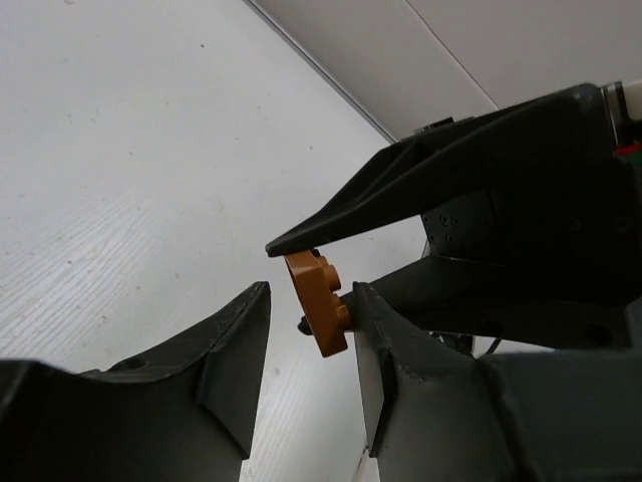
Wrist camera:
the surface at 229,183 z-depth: 16.9 inches
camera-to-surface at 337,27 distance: 26.0 inches
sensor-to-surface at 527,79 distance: 24.1 inches
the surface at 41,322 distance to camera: 10.8 inches
